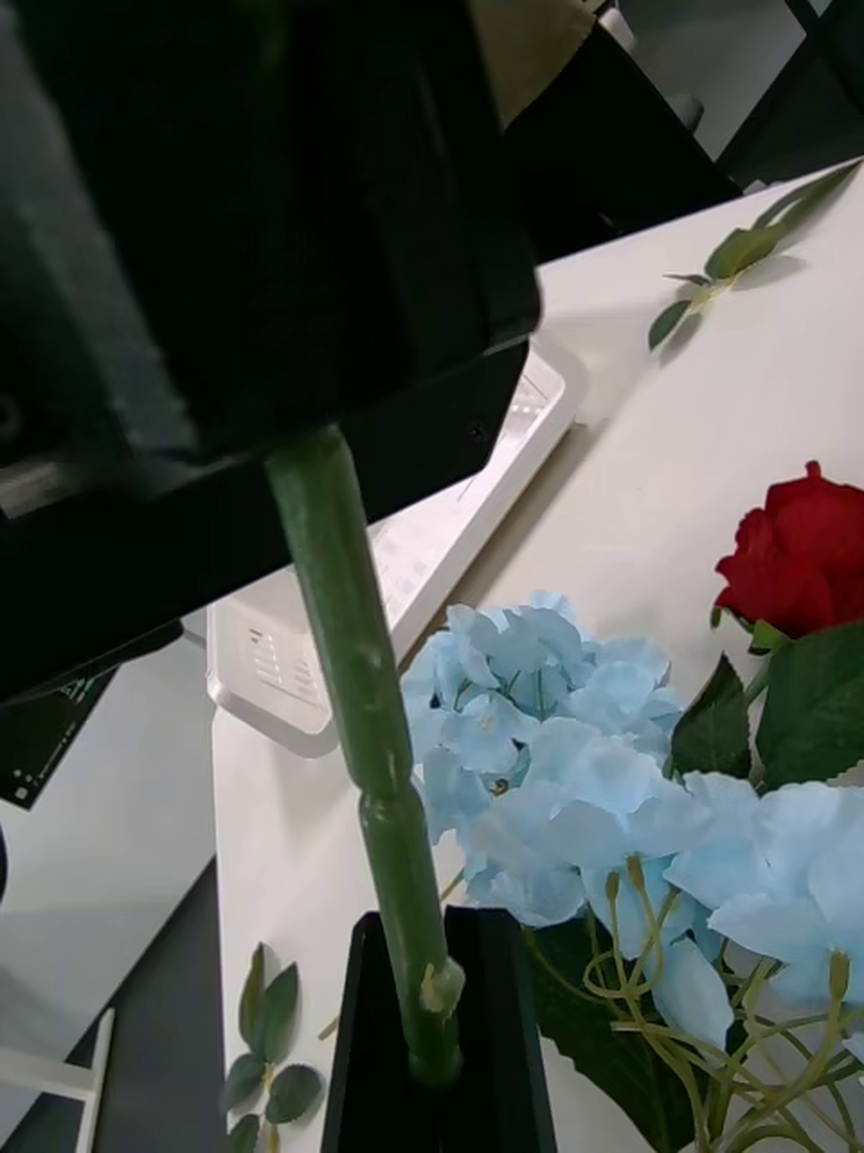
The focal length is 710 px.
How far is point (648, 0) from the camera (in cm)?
206.9
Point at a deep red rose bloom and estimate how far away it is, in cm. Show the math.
Pixel: (805, 553)
Edge pixels: (790, 481), (790, 635)
Size in pixels = 635 - 481 = 154 px
Actual size ≈ 5.6 cm
Distance = focal length × actual size / size in pixels = 710 × 5.6 / 154 = 25.8 cm
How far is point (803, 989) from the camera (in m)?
0.159
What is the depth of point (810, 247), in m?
0.431
